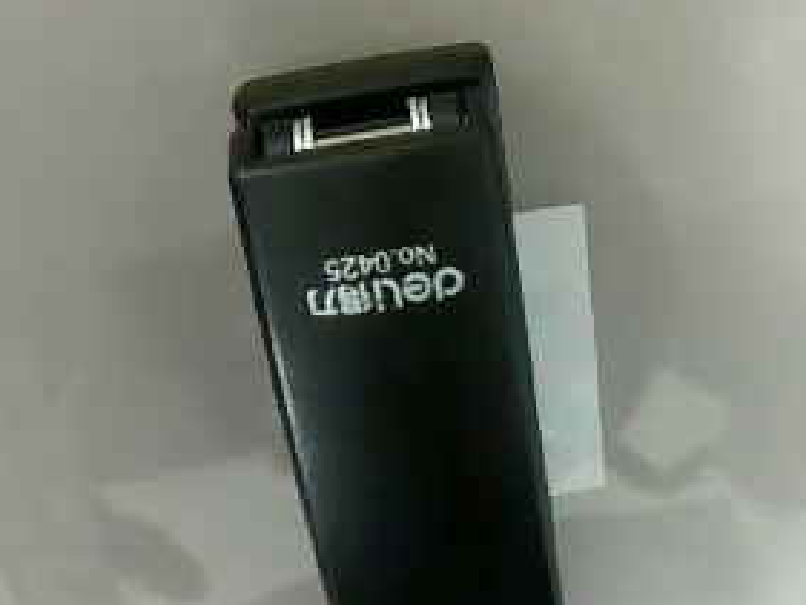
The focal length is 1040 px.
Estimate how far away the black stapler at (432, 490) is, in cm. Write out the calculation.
Actual span ≈ 2.6 cm
Edge pixels: (306, 508), (545, 475)
Span in pixels = √((545 − 306)² + (508 − 475)²) = 241 px
Depth = focal length × actual span / span in pixels = 1040 × 2.6 / 241 = 11.2 cm
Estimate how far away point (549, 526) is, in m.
0.12
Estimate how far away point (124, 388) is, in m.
0.15
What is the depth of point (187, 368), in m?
0.15
